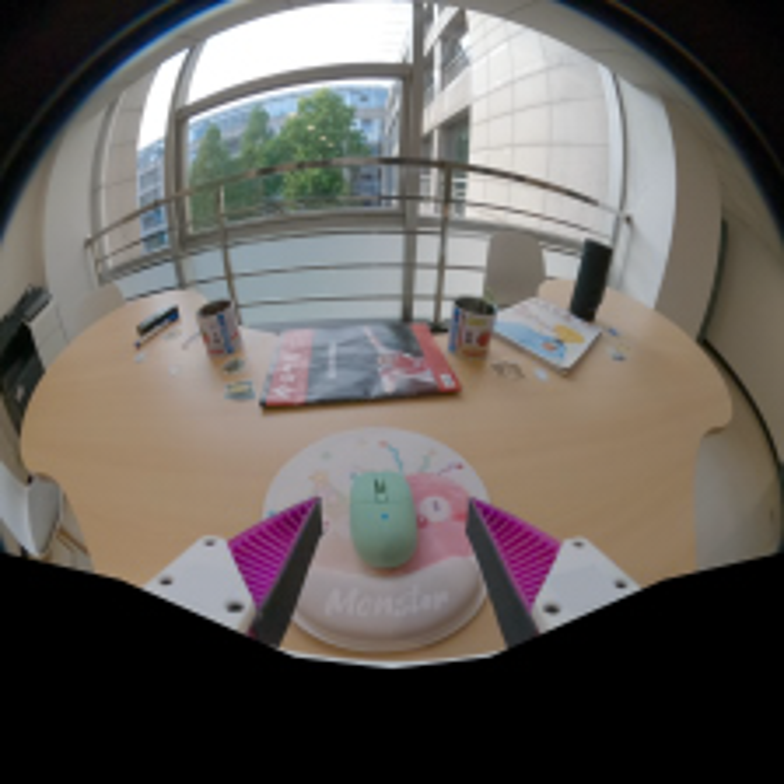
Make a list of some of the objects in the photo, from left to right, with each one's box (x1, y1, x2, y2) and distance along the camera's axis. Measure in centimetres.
1. printed mug: [196, 301, 242, 354]; 45.1 cm
2. black and red magazine: [259, 322, 462, 406]; 47.7 cm
3. green computer mouse: [350, 472, 416, 567]; 25.1 cm
4. printed mug: [448, 298, 497, 357]; 46.0 cm
5. white chair: [483, 231, 546, 308]; 133.1 cm
6. black cylindrical speaker: [570, 238, 612, 322]; 60.0 cm

